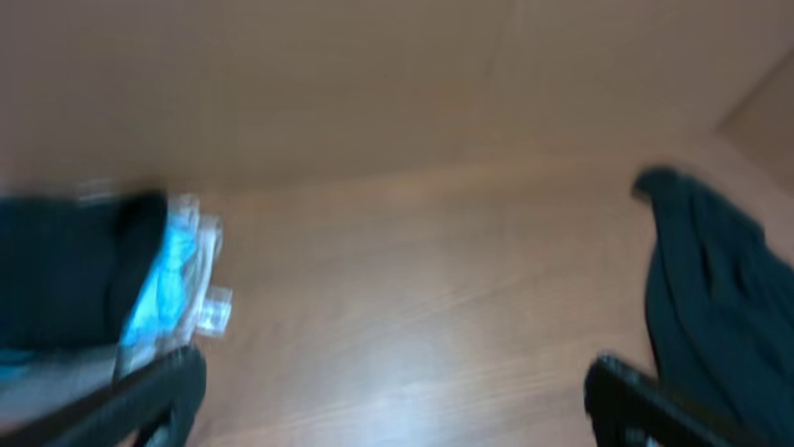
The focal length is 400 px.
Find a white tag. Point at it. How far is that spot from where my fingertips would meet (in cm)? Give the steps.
Where the fingertips would meet: at (394, 367), depth ~ 9.5 cm
White tag: at (216, 306), depth ~ 53.5 cm
Ahead = object depth - fingertip depth = 53.5 - 9.5 = 44.0 cm
Right of the fingertips ~ -24.2 cm
Down from the fingertips ~ 7.5 cm
Total distance = sqrt(ahead**2 + right**2 + down**2) = sqrt(44.0**2 + (-24.2)**2 + 7.5**2) = 50.8 cm
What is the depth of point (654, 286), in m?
0.646
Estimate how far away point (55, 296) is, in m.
0.381
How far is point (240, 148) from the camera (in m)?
0.600
